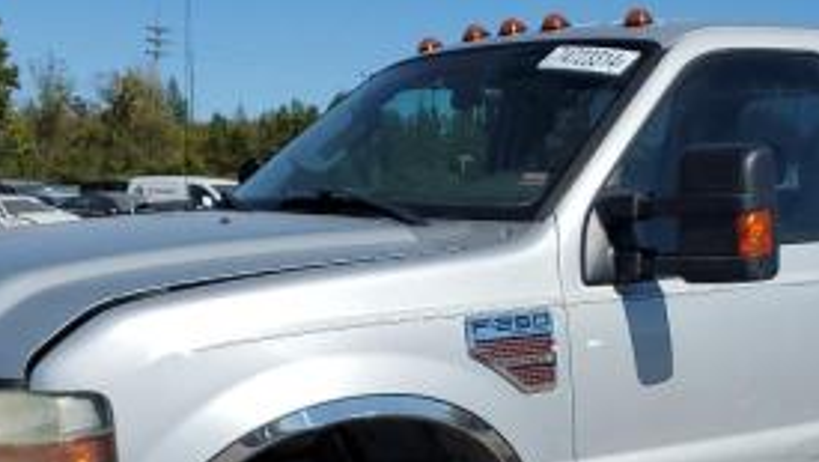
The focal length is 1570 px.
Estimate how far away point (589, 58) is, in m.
4.56
